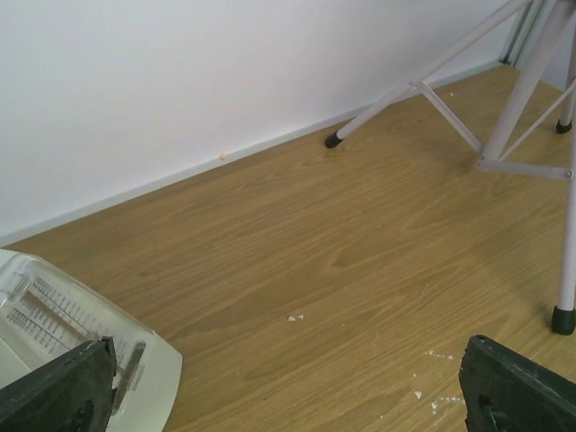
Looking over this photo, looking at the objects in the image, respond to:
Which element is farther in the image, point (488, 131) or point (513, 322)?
point (488, 131)

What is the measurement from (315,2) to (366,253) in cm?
32.8

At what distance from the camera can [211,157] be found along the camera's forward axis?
0.57 meters

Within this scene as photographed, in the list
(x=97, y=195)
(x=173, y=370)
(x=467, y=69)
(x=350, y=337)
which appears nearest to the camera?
(x=173, y=370)

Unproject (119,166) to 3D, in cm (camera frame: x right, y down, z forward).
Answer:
(-22.1, -6.5, 49.8)

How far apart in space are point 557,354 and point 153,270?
42.5 cm

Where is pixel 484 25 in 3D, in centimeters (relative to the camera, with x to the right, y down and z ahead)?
(20.5, -19.7, 40.1)

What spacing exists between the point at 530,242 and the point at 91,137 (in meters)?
0.54

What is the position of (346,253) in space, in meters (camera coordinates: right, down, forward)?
(0.068, 0.043, 0.447)

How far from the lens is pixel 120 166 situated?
0.50 metres

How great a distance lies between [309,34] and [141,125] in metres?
0.26

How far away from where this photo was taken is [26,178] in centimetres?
44.4

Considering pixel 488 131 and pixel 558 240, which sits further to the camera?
pixel 488 131

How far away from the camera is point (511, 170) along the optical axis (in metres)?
0.43

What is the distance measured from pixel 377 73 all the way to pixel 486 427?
0.63 m

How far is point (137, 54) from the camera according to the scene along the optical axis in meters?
0.42

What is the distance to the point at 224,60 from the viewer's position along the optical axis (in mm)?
482

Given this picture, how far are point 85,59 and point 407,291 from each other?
0.42 metres

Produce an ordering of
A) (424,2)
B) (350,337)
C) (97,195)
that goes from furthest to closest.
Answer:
(424,2)
(97,195)
(350,337)

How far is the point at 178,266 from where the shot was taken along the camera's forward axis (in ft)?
1.43

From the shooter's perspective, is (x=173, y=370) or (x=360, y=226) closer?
(x=173, y=370)

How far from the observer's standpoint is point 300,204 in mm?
500

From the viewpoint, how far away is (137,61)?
0.43 metres
